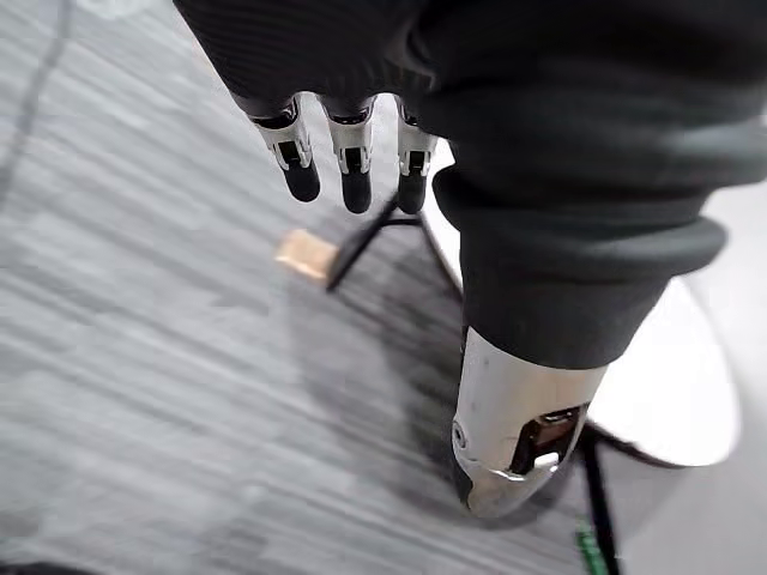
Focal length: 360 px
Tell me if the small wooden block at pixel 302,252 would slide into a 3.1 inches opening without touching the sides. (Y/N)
N

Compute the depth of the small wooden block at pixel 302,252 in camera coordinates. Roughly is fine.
approximately 35 inches

